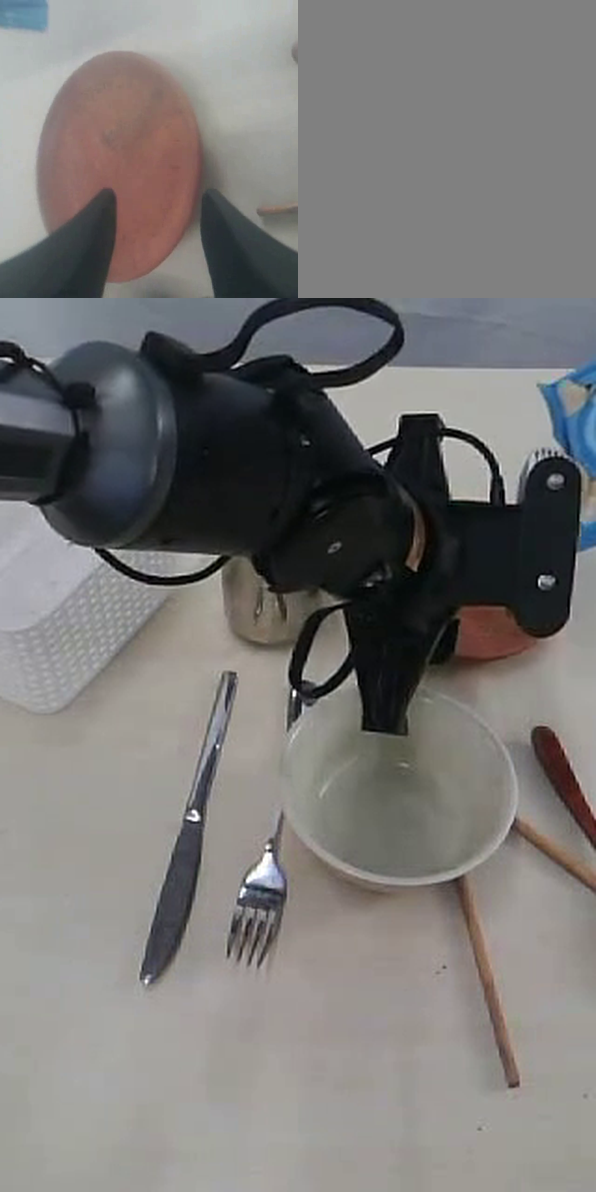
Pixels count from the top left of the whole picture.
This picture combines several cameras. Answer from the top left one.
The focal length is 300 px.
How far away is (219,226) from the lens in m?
0.093

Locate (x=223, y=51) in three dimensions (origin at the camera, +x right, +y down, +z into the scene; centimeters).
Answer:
(4.4, -5.7, 17.5)

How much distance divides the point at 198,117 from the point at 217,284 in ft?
0.358

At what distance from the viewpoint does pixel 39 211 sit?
301 millimetres

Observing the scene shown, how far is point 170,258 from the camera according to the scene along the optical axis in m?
0.204

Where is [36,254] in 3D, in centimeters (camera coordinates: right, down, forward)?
(-2.5, 2.4, 7.2)

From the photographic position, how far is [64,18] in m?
0.269

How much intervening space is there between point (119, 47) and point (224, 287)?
18.6cm

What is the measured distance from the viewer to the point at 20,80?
316mm

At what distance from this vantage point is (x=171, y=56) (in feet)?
0.647

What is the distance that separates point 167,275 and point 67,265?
155 millimetres

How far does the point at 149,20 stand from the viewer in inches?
8.22

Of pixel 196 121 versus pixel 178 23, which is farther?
pixel 178 23

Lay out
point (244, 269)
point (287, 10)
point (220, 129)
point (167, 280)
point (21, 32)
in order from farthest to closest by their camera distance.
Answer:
point (21, 32)
point (167, 280)
point (220, 129)
point (287, 10)
point (244, 269)

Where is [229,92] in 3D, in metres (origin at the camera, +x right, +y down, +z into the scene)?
(0.047, -0.033, 0.174)

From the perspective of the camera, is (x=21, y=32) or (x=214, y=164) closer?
(x=214, y=164)

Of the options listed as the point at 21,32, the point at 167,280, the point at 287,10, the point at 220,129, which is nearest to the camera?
the point at 287,10

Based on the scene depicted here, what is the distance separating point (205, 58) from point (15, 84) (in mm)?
222

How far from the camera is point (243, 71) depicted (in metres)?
0.169

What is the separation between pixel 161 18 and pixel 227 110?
7.9 centimetres

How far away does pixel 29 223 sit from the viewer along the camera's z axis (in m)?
0.311

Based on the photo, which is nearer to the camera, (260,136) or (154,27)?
(260,136)
